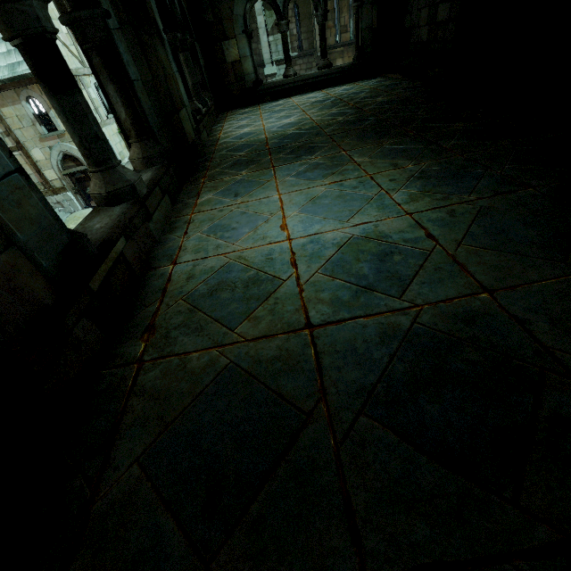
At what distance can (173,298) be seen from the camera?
5.85 ft

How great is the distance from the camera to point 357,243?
6.17ft

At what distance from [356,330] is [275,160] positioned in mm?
2949

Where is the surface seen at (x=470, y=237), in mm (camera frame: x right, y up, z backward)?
(1106, 285, -1706)

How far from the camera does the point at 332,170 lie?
117 inches

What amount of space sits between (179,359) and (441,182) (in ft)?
7.68

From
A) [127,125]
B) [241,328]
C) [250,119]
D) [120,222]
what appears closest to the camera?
[241,328]

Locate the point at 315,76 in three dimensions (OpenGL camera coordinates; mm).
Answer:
(803, 5622, -7672)

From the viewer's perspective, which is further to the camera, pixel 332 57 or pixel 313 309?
pixel 332 57

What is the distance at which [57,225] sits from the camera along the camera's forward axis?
1.40 m

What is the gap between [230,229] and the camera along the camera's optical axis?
2.36 meters

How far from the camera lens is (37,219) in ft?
4.24

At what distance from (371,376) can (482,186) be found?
189 centimetres

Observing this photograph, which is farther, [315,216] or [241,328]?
[315,216]

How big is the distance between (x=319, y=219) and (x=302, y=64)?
23358 mm

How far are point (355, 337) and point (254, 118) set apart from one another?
641 cm

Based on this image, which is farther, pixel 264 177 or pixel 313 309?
pixel 264 177

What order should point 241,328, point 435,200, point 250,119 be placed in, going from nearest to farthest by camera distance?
1. point 241,328
2. point 435,200
3. point 250,119

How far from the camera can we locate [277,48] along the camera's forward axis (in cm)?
1947

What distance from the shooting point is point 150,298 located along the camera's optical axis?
1.83m

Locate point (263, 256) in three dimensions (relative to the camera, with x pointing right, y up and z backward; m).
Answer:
(-0.15, 0.20, -1.96)

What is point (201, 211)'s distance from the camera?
2770 mm

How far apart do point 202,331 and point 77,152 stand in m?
22.4
